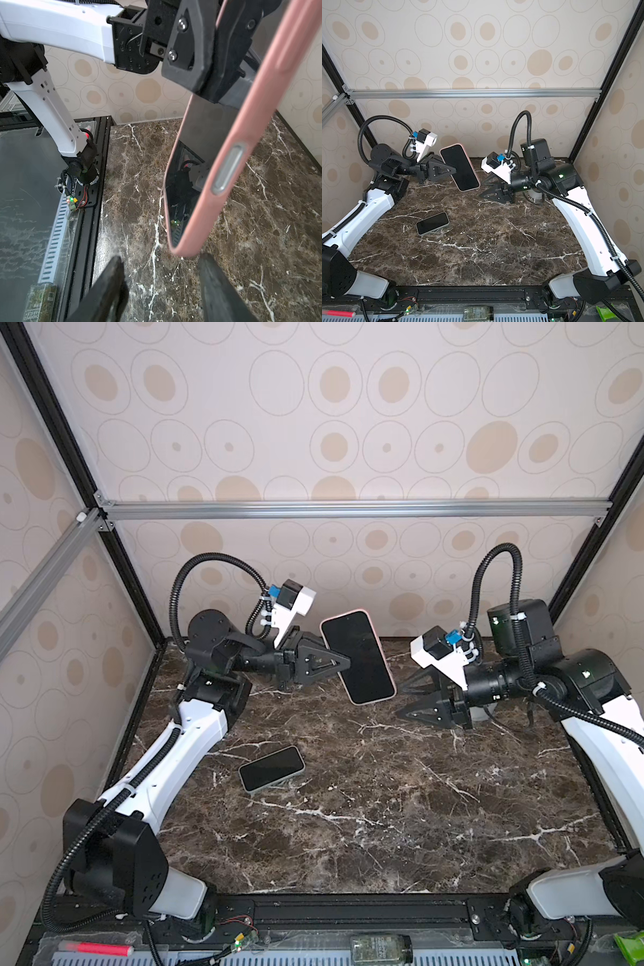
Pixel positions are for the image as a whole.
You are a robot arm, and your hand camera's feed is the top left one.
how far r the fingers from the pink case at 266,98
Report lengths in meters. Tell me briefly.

Around 0.085 m, I'd say.

